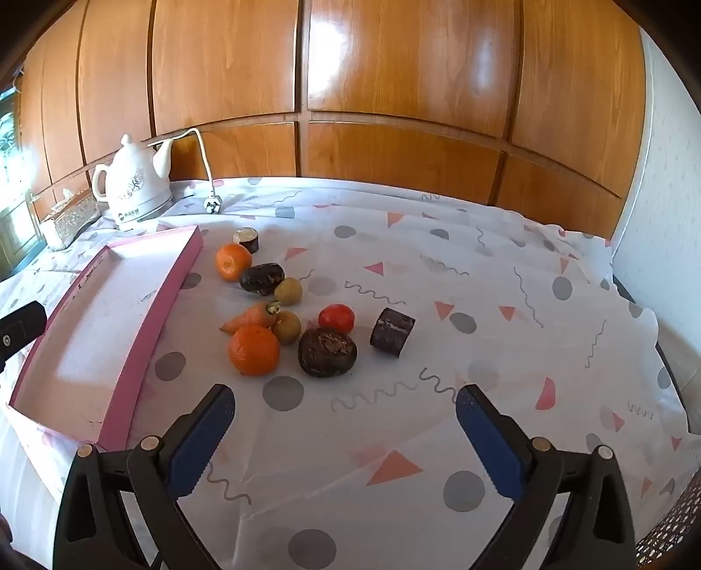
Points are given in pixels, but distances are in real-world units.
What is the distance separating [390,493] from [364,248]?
28.3 cm

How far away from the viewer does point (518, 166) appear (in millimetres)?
391

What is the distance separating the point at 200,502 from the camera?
0.383 ft

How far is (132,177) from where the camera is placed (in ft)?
1.161

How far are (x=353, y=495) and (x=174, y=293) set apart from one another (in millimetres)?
253

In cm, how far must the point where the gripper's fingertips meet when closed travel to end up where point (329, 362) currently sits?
6.6

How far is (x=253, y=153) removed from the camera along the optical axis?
46.2cm

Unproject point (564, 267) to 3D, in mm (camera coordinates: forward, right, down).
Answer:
(336, 367, -64)

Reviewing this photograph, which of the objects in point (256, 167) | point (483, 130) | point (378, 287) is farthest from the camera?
point (256, 167)

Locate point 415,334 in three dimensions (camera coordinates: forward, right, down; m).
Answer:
(0.242, 0.066, 0.026)

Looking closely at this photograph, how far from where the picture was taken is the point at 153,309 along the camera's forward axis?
201 millimetres

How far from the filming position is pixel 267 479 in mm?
137

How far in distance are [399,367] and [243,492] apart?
151 millimetres

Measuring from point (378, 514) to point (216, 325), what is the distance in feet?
0.674

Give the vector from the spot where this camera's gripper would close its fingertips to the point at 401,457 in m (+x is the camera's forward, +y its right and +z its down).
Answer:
(0.025, 0.036, 0.063)

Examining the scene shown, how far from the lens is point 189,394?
0.175 meters

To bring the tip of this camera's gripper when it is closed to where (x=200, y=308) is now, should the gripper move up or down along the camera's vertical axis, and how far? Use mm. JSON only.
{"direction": "up", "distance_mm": 34}

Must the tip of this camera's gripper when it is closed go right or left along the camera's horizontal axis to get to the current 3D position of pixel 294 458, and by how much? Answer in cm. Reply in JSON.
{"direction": "left", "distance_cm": 3.3}

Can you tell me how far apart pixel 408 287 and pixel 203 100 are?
0.551 meters

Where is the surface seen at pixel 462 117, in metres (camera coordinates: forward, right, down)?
(0.360, 0.212, -0.336)

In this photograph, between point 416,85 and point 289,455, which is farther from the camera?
point 416,85

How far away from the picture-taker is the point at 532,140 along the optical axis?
0.346 m

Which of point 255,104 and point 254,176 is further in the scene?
point 254,176

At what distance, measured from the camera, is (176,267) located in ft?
0.823

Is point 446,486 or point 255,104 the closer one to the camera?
point 446,486

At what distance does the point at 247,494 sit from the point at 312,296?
195mm

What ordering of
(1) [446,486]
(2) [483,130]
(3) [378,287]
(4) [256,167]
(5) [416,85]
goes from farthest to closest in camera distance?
(4) [256,167]
(2) [483,130]
(5) [416,85]
(3) [378,287]
(1) [446,486]
